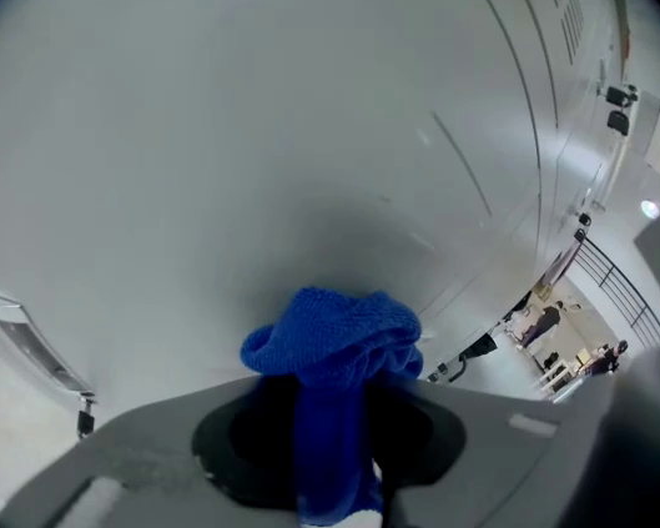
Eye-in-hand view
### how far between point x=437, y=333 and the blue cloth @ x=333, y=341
141 millimetres

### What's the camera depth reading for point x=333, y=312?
74 millimetres

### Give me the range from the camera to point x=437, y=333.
160 millimetres

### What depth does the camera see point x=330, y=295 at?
76 millimetres

